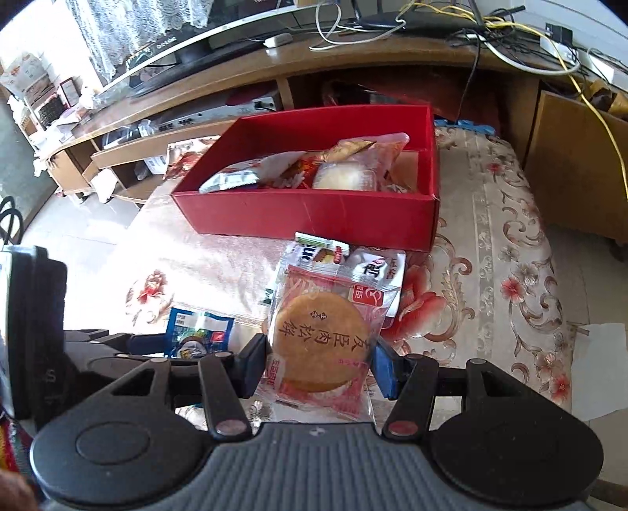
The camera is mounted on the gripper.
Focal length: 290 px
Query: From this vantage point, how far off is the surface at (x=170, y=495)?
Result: 3.3 centimetres.
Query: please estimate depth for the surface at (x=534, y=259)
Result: 23.0 centimetres.
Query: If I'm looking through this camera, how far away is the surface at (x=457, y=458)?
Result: 4.3 centimetres.
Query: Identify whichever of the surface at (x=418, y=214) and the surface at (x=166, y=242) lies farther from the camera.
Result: The surface at (x=166, y=242).
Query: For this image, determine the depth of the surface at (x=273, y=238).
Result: 31.9 centimetres.
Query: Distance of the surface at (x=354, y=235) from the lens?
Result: 27.4 centimetres.
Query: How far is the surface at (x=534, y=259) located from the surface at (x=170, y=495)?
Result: 31.3 centimetres.
